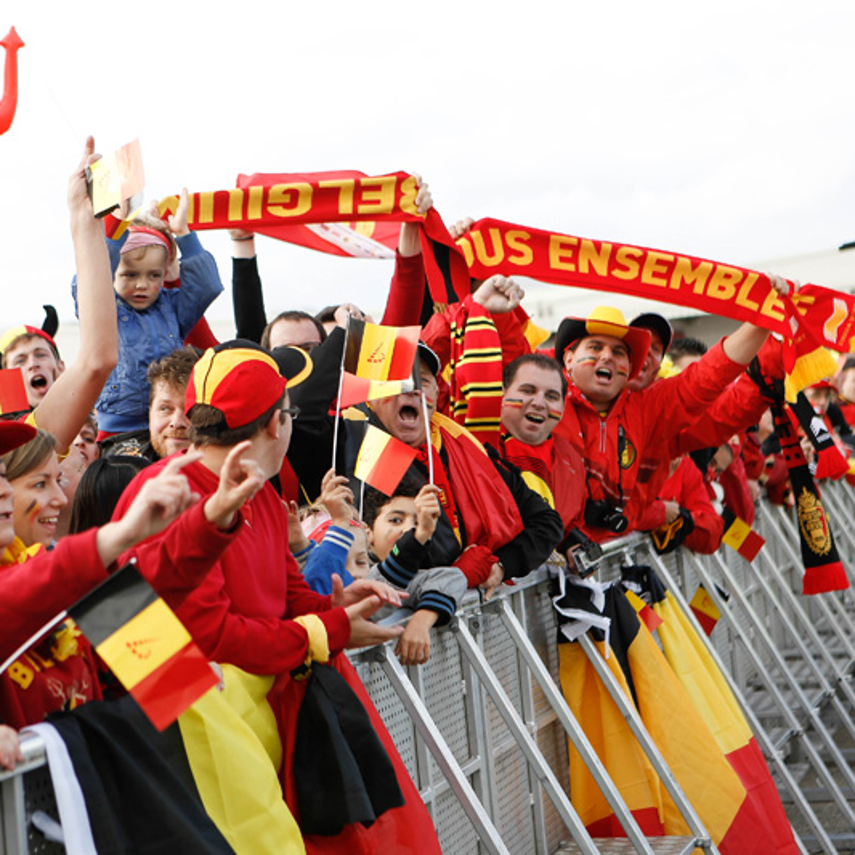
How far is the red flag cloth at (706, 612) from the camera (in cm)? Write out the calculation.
Edge pixels: (701, 584), (711, 635)
True size ≈ 30.6 cm
Size in the image = sqrt((711 - 701)^2 + (635 - 584)^2) = 52 px
Focal length ≈ 1380 px
Distance from the camera = focal length * true size / size in the image = 1380 * 30.6 / 52 = 812.1 cm
